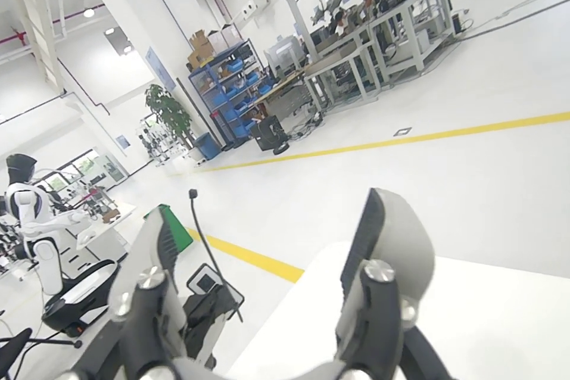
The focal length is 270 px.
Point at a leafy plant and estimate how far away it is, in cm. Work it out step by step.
Pixel: (161, 103)
Endpoints: (146, 90), (190, 131)
Size in pixels = √((190 - 146)² + (131 - 90)²) = 60 px
Physical size ≈ 117.0 cm
Distance = focal length · physical size / size in pixels = 270 · 117.0 / 60 = 526.5 cm
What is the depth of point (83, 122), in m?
6.457
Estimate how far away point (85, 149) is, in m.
6.438
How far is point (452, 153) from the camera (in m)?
1.737
